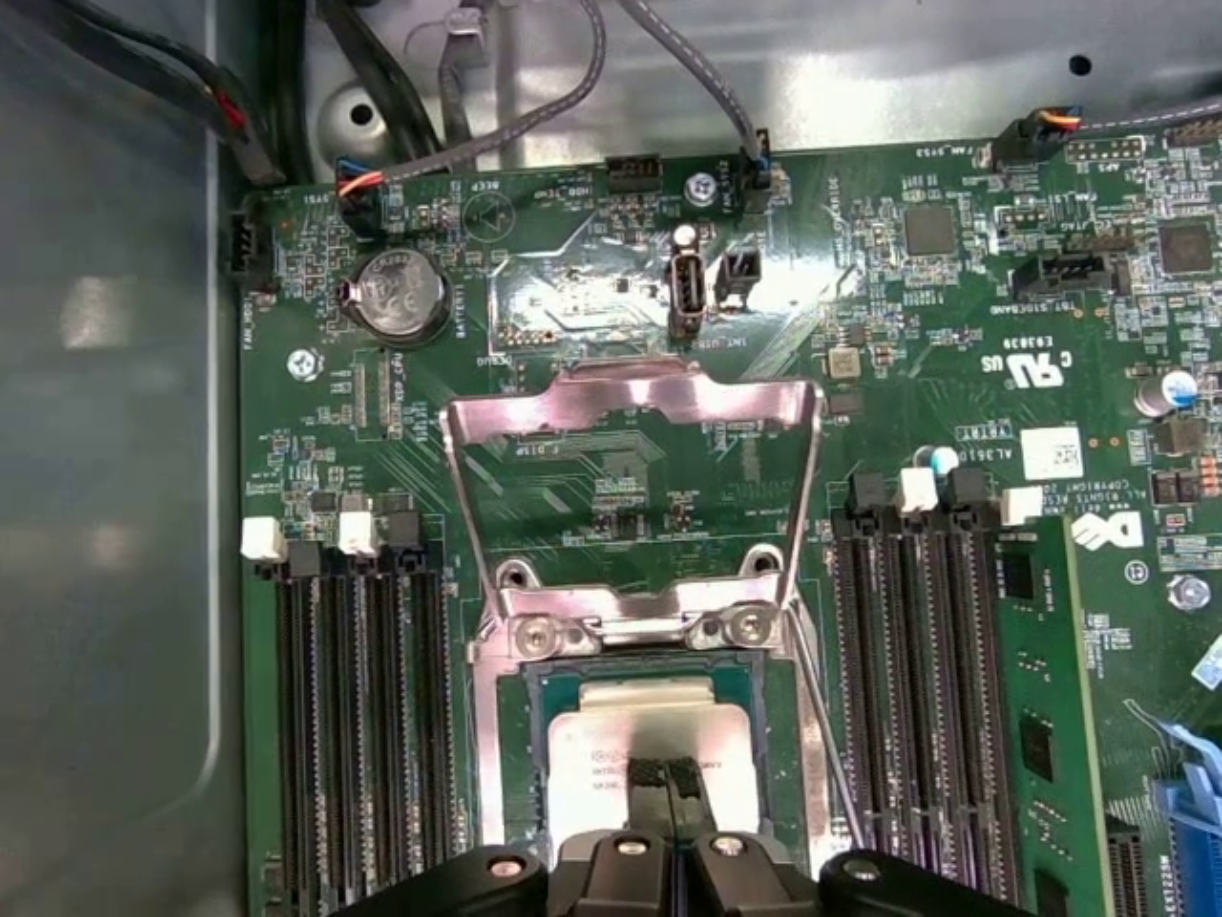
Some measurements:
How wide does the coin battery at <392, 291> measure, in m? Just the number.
0.022
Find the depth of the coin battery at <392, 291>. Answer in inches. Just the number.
6.7
